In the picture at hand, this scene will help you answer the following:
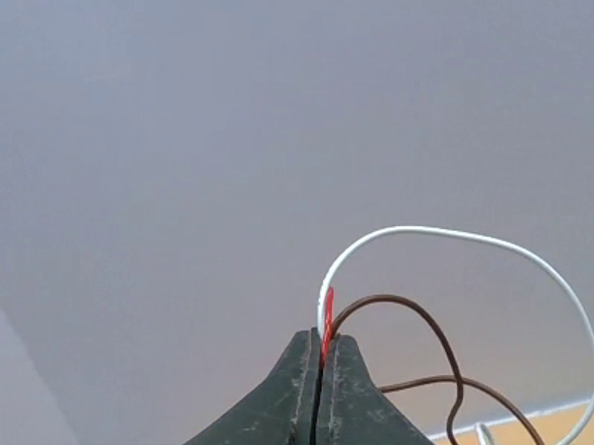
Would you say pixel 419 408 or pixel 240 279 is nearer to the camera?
pixel 240 279

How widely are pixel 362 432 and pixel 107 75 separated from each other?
0.572m

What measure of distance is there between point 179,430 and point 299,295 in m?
0.261

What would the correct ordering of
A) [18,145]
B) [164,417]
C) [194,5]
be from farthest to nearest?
1. [164,417]
2. [18,145]
3. [194,5]

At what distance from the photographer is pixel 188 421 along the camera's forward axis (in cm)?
77.0

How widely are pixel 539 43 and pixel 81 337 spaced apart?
61.0 centimetres

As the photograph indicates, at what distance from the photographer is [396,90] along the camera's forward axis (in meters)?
0.610

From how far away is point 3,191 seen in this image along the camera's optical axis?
2.075 ft

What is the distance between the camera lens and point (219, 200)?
649mm

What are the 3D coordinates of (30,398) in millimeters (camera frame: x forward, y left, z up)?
(690, 311, -206)

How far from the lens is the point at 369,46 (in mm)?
592

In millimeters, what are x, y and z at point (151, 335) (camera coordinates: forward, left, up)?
(713, 176, -138)

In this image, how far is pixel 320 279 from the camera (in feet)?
2.286

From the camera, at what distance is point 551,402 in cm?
79.9

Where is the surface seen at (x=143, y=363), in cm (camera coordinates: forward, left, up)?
(72.9, 19.0, -17.7)

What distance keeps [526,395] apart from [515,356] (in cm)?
7.7

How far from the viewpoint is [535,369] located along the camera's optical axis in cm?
77.3

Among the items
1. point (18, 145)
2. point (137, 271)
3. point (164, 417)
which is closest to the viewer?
point (18, 145)

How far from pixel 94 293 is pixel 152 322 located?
73 millimetres

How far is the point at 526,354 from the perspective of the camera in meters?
0.761

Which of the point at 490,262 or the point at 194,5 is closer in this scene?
the point at 194,5

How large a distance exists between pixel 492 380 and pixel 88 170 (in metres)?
0.575

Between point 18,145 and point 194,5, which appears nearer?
point 194,5
